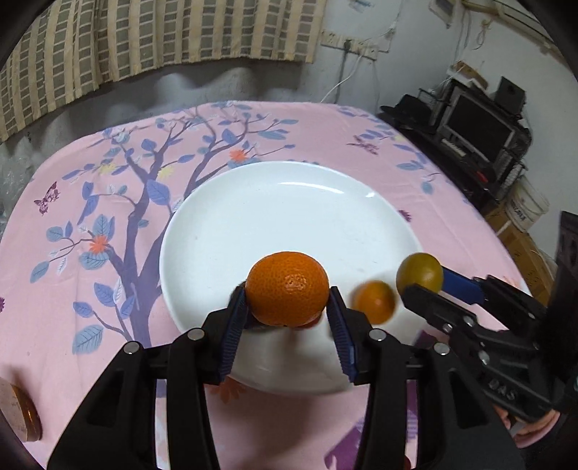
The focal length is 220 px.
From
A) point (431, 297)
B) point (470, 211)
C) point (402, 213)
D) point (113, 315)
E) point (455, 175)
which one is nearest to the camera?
point (431, 297)

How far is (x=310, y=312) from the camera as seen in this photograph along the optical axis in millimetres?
106

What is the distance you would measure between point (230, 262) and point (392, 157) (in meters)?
0.379

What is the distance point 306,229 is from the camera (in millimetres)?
243

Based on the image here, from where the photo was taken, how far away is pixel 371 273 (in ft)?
0.715

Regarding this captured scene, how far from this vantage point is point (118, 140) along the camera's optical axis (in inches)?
12.04

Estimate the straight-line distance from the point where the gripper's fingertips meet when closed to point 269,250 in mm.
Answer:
93

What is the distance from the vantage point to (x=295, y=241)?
0.232 m

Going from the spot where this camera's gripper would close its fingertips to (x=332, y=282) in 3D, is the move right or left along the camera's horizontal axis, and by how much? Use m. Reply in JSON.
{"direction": "right", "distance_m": 0.044}

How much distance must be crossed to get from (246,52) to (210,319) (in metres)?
0.879

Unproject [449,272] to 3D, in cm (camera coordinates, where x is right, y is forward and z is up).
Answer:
(12.7, 13.7, -2.7)

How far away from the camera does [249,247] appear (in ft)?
0.714

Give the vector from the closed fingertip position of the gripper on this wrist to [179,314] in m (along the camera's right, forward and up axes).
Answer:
(-0.076, 0.009, -0.020)

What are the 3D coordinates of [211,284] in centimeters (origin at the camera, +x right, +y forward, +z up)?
(-6.5, 18.5, -4.1)

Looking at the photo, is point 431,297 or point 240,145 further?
point 240,145

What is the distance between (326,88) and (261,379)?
3.700 feet

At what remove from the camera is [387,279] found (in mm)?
214

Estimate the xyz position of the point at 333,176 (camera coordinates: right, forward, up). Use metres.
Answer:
(0.061, 0.274, 0.079)

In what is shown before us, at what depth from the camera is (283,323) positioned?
0.106 metres

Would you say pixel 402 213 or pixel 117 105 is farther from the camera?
pixel 117 105

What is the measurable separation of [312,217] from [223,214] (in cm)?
10.0

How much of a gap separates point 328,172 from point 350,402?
0.256m

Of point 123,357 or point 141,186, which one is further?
point 141,186

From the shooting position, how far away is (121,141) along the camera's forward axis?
0.304 meters

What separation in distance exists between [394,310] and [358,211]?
13.5cm

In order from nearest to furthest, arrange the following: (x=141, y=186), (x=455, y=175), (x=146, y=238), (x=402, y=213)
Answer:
(x=146, y=238)
(x=141, y=186)
(x=402, y=213)
(x=455, y=175)

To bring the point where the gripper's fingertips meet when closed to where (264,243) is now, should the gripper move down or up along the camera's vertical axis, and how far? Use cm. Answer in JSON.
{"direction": "up", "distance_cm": 2.9}
